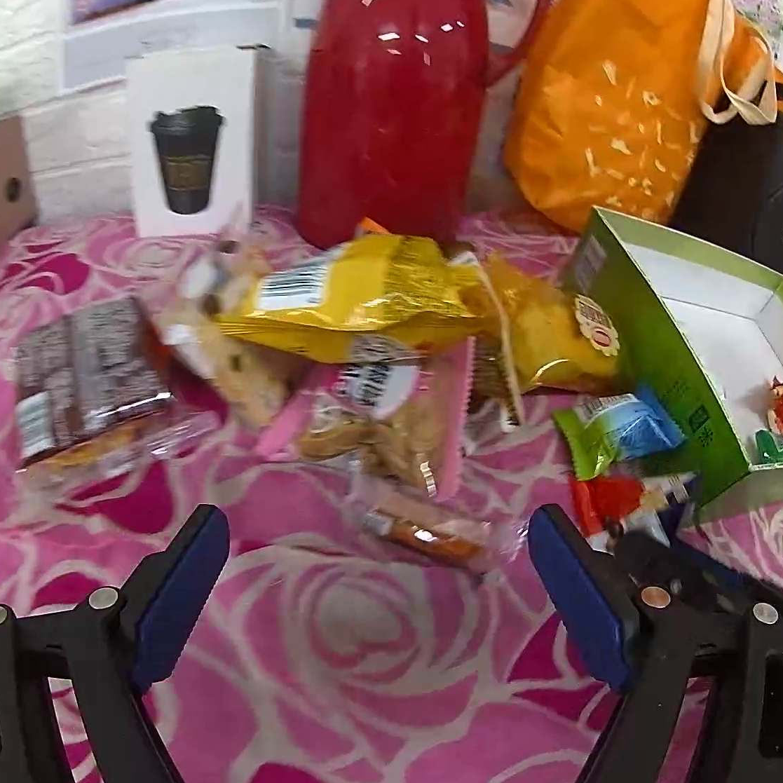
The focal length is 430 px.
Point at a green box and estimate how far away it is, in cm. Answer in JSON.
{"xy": [706, 319], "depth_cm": 31.8}
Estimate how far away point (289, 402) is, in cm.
19.2
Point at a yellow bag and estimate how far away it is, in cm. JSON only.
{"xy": [640, 120], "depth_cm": 27.4}
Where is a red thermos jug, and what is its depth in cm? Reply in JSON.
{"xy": [402, 66], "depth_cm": 21.6}
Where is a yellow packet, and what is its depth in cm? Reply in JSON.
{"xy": [375, 298], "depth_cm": 13.8}
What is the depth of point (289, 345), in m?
0.151
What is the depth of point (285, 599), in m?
0.143
